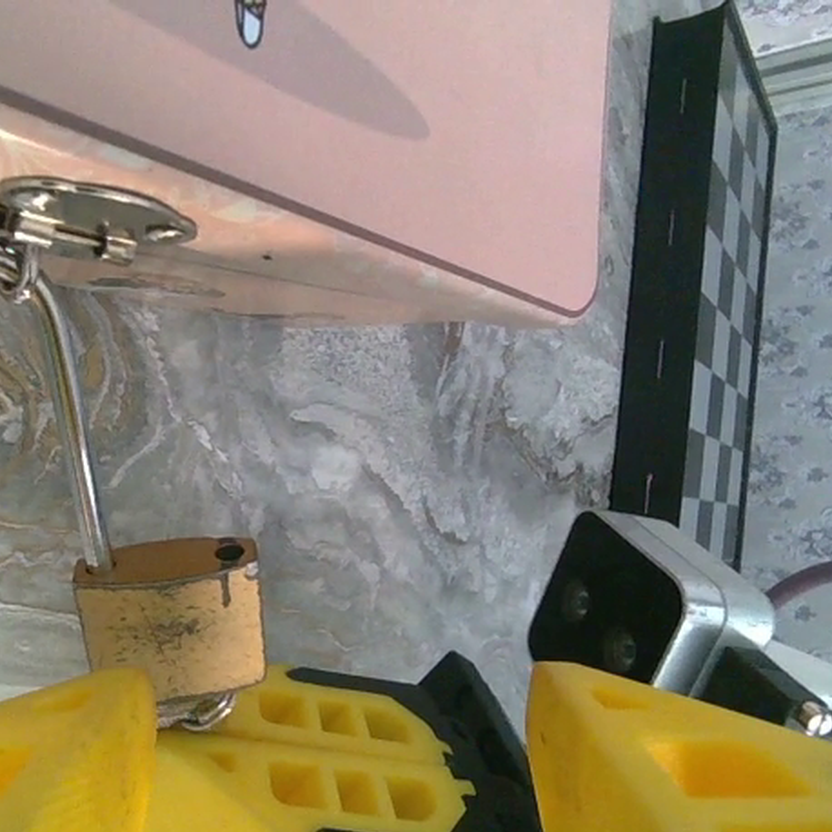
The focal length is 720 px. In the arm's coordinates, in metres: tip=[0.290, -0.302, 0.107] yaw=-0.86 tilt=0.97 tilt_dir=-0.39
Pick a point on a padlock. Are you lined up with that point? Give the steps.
Padlock: at (169, 616)
Spot straight below the gripper: (167, 647)
Error right in the picture ≈ 0.000 m
Error up in the picture ≈ 0.005 m
Picture right, in the arm's axes = (cos(yaw), sin(yaw)) = (cos(-0.86), sin(-0.86)) = (0.652, -0.758)
Picture up, in the arm's axes = (-sin(yaw), cos(yaw)) = (0.758, 0.652)
Move = error right × picture right + error up × picture up = 0.000 × (0.652, -0.758) + 0.005 × (0.758, 0.652) = (0.004, 0.003) m
New position = tip + move = (0.290, -0.302) + (0.004, 0.003) = (0.294, -0.299) m
Length of the move = √(0.004² + 0.003²) = 0.005 m
Lined up (within 0.02 m)? 0.005 < 0.02, so yes
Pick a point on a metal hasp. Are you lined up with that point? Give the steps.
Metal hasp: at (75, 208)
Spot straight below the gripper: (167, 647)
Error right in the picture ≈ -0.027 m
Error up in the picture ≈ 0.060 m
Picture right, in the arm's axes = (cos(yaw), sin(yaw)) = (cos(-0.86), sin(-0.86)) = (0.652, -0.758)
Picture up, in the arm's axes = (-sin(yaw), cos(yaw)) = (0.758, 0.652)
Move = error right × picture right + error up × picture up = -0.027 × (0.652, -0.758) + 0.060 × (0.758, 0.652) = (0.028, 0.060) m
New position = tip + move = (0.290, -0.302) + (0.028, 0.060) = (0.318, -0.242) m
Length of the move = √(0.028² + 0.060²) = 0.066 m
Lined up (within 0.02 m)? 0.066 ≥ 0.02, so no
